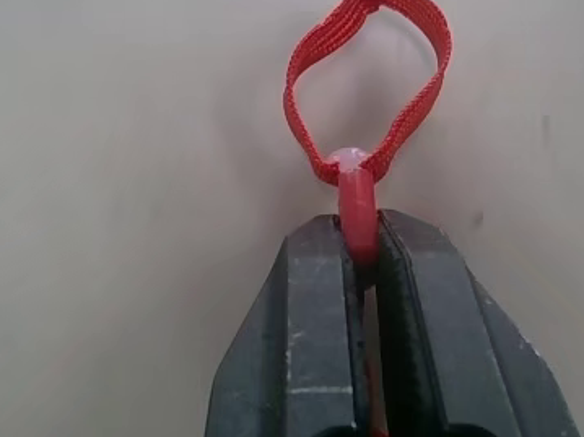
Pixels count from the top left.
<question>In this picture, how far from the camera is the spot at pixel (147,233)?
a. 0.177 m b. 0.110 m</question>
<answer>b</answer>
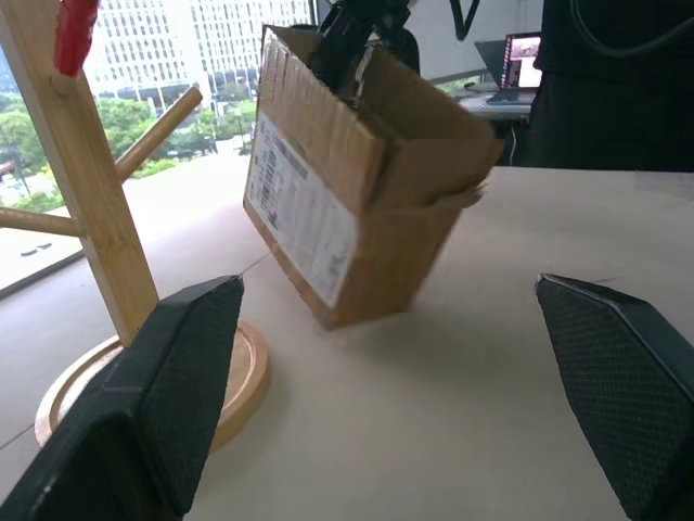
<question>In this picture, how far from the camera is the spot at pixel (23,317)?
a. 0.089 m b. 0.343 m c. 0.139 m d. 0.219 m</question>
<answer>b</answer>
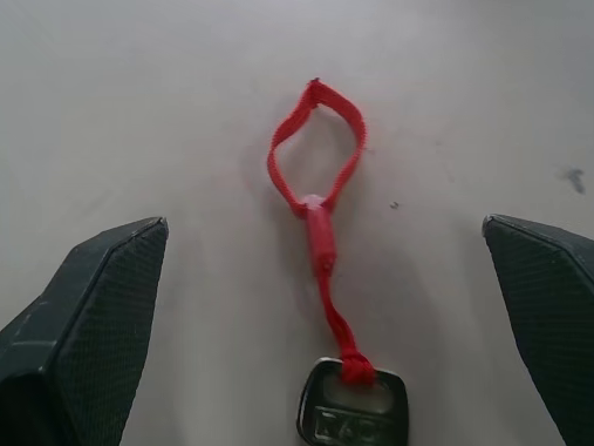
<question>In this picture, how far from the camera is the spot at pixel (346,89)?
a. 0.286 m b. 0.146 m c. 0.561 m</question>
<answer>b</answer>
